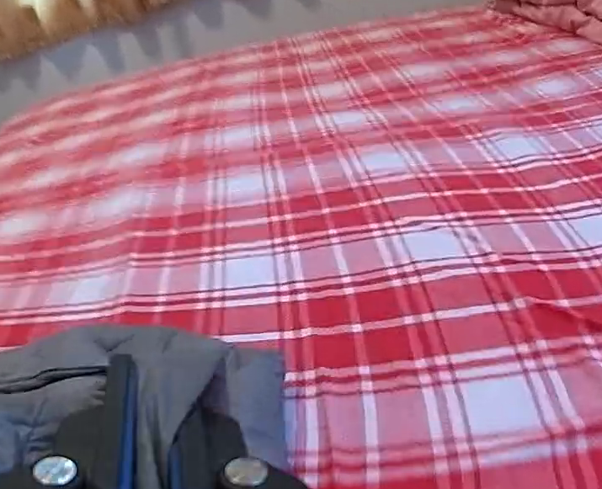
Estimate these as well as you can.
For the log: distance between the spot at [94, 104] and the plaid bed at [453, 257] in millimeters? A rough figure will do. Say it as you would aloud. Nine hundred sixty-three millimetres.
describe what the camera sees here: A bed with a red and white plaid cover fills most of the view, with a grey quilted fabric item by the black gripper at the lower left and a bit of pink fabric in the top right corner.
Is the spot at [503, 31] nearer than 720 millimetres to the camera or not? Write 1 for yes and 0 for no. 0
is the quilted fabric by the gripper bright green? No, the quilted fabric by the gripper is grey.
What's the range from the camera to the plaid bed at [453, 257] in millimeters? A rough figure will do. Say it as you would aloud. Four hundred five millimetres.
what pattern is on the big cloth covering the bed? It has a plaid pattern of crossing stripes in red, pink and white.
